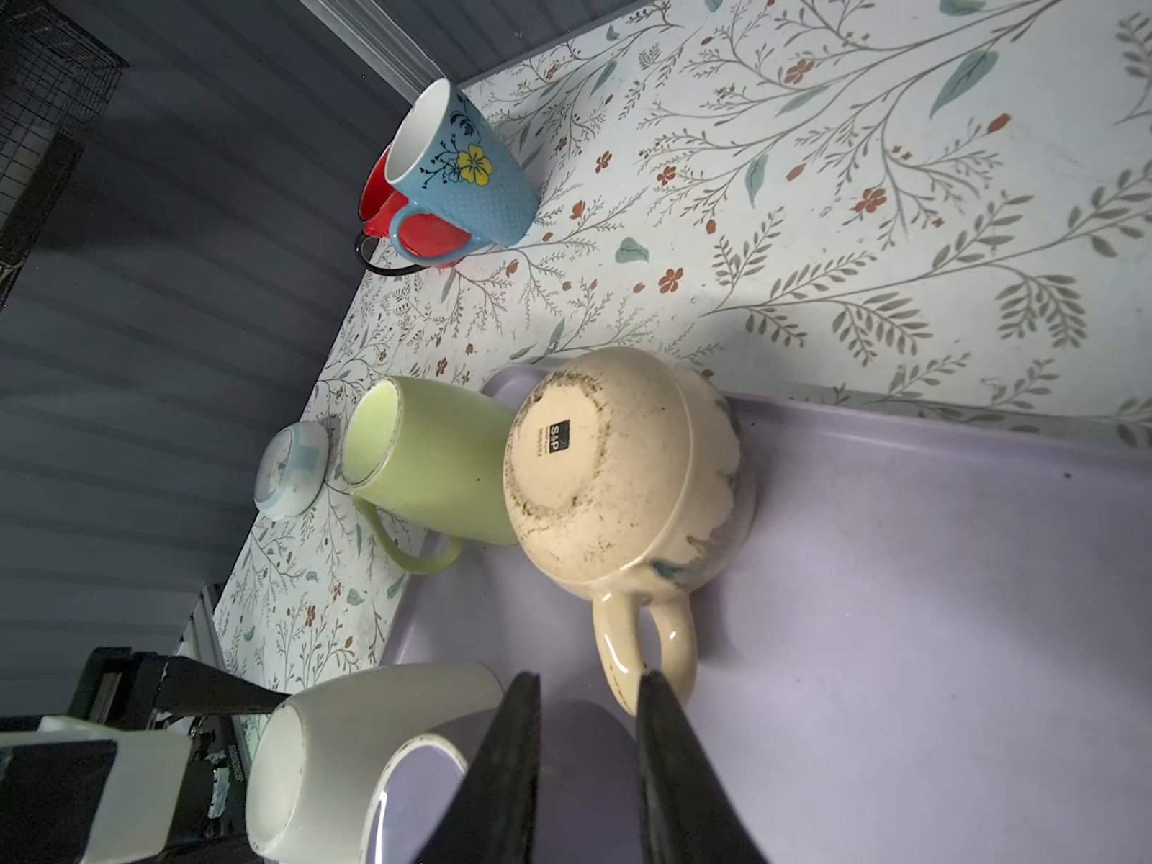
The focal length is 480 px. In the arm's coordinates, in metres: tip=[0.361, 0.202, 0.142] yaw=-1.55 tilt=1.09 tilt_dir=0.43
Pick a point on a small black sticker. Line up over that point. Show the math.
Small black sticker: at (559, 436)
Where the gripper would land: (789, 691)
Error right in the image: about -0.042 m
Error up in the image: about 0.080 m
Image right, in the arm's axes = (cos(yaw), sin(yaw)) = (cos(-1.55), sin(-1.55)) = (0.021, -1.000)
Image up, in the arm's axes = (-sin(yaw), cos(yaw)) = (1.000, 0.021)
Move = error right * image right + error up * image up = -0.042 * (0.021, -1.000) + 0.080 * (1.000, 0.021) = (0.079, 0.044) m
Target = tip + move = (0.361, 0.202) + (0.079, 0.044) = (0.440, 0.246) m
Length of the move = sqrt(0.079^2 + 0.044^2) = 0.090 m
Already lined up (within 0.02 m)? 0.090 >= 0.02, so no
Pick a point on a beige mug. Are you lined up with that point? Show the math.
Beige mug: at (618, 479)
Where the gripper would land: (789, 691)
Error right in the image: about -0.018 m
Error up in the image: about 0.059 m
Image right, in the arm's axes = (cos(yaw), sin(yaw)) = (cos(-1.55), sin(-1.55)) = (0.021, -1.000)
Image up, in the arm's axes = (-sin(yaw), cos(yaw)) = (1.000, 0.021)
Move = error right * image right + error up * image up = -0.018 * (0.021, -1.000) + 0.059 * (1.000, 0.021) = (0.059, 0.019) m
Target = tip + move = (0.361, 0.202) + (0.059, 0.019) = (0.420, 0.221) m
Length of the move = sqrt(0.059^2 + 0.019^2) = 0.062 m
Lined up (within 0.02 m)? 0.062 >= 0.02, so no
